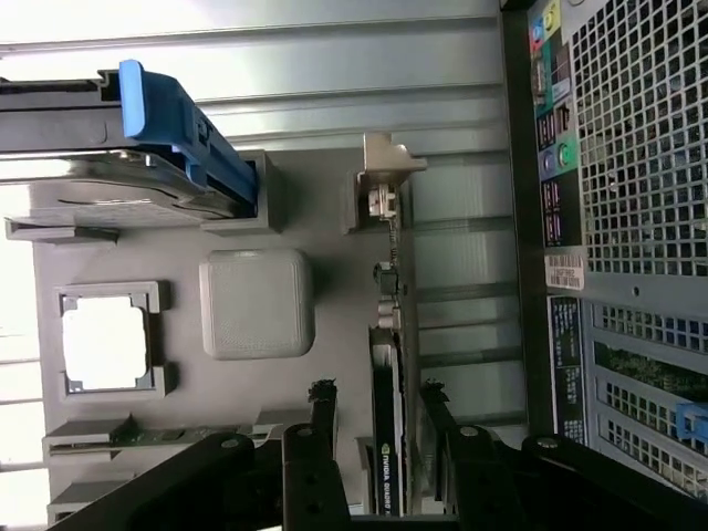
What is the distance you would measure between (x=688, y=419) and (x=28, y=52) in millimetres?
365

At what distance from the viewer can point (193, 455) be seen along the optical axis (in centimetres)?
9.3

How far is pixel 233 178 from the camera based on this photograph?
0.17 metres

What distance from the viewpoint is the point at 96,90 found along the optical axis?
9.8 centimetres

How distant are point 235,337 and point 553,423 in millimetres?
211

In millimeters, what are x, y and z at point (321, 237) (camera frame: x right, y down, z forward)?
(-18, -19, 251)

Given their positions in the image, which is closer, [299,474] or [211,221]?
[299,474]

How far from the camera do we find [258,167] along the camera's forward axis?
0.21 meters

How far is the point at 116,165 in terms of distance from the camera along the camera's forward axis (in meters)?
0.11

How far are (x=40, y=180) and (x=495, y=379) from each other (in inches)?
9.40

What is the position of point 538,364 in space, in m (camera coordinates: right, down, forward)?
(0.105, 0.053, 0.247)

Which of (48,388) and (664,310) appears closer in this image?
(664,310)

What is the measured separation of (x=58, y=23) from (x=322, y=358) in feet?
0.82

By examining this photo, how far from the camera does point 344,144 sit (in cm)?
25.5

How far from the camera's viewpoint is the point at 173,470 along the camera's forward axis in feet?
0.28

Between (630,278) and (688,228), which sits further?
(630,278)

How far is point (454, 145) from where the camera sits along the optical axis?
0.26 metres
